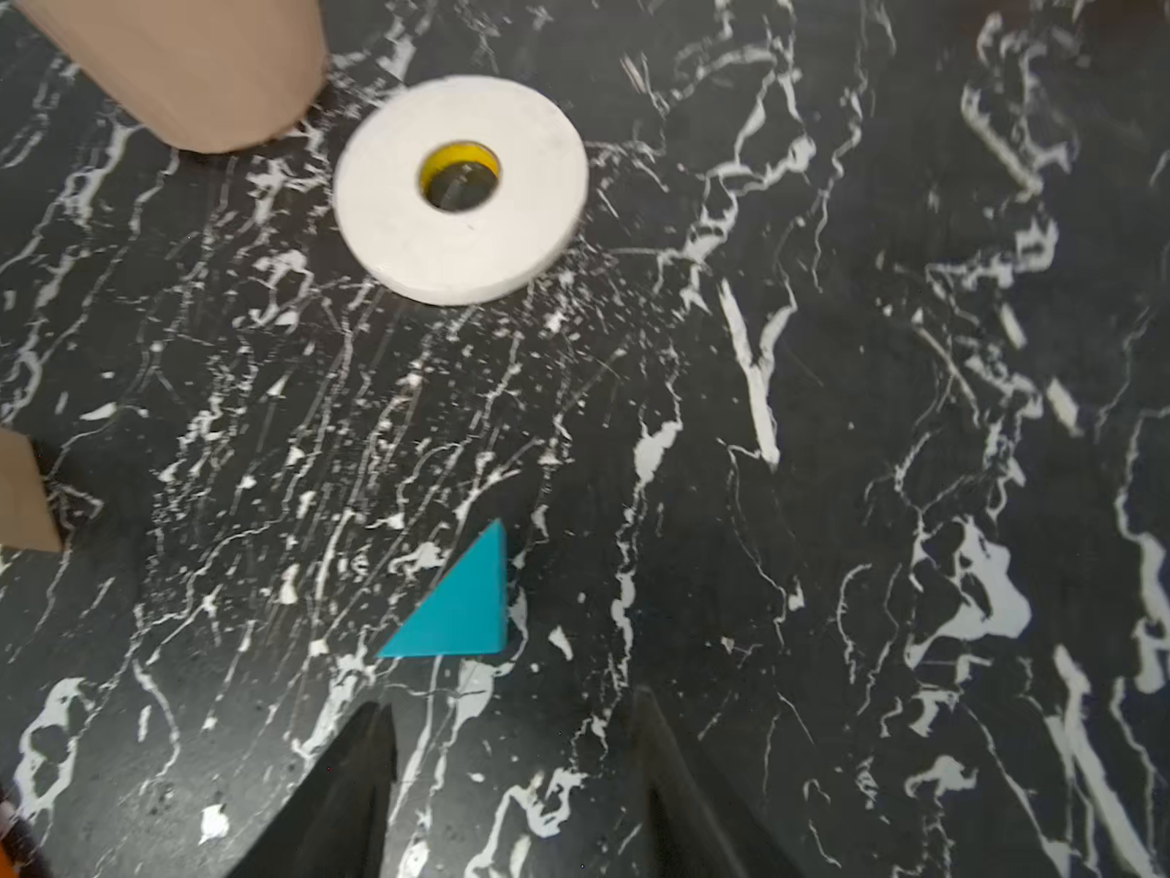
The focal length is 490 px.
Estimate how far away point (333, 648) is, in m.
0.188
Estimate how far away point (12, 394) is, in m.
0.230
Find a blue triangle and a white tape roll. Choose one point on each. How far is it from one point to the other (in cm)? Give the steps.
Blue triangle: at (457, 623), depth ≈ 15.8 cm
White tape roll: at (461, 257), depth ≈ 22.5 cm
Gap across the image ≈ 13.3 cm
Depth gap = 22.5 − 15.8 = 6.7 cm
Total distance = √(gap across the image² + depth gap²) = √(13.3² + 6.7²) = 14.9 cm
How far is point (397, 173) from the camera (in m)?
0.242
